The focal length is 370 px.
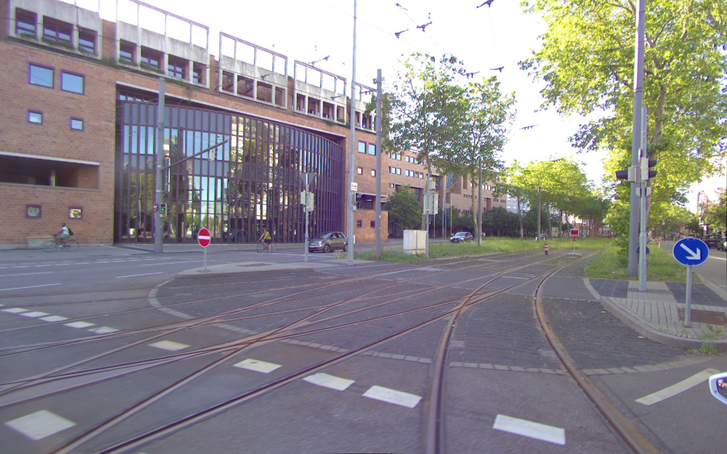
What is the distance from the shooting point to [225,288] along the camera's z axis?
856 cm

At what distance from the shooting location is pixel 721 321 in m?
5.12

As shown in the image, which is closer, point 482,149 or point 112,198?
point 112,198

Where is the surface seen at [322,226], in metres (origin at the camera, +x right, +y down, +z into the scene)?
(-5.04, -0.42, 43.13)

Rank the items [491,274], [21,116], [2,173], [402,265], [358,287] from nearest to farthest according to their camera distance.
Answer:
[358,287], [491,274], [402,265], [21,116], [2,173]

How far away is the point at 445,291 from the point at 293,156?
33.2 meters

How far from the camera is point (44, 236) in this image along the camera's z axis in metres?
26.4

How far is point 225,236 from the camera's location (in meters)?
33.9

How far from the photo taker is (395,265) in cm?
1406

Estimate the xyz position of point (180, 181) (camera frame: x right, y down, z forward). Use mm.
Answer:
(-16022, -4061, 32211)

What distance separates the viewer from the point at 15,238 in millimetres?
26534

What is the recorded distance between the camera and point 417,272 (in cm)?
1168

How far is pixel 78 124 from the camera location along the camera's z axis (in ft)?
94.9

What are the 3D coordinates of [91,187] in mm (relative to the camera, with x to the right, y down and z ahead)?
(-22534, -3358, 30503)

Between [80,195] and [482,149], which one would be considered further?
[482,149]

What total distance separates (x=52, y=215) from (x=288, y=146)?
20018mm

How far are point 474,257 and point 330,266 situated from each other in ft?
26.0

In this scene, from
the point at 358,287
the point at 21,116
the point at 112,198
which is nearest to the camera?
the point at 358,287

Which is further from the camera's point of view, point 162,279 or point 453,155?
point 453,155

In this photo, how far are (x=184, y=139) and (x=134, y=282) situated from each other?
26.6 meters

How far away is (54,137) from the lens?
91.7 feet

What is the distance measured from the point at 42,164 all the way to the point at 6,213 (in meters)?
5.57

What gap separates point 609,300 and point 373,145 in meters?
13.5
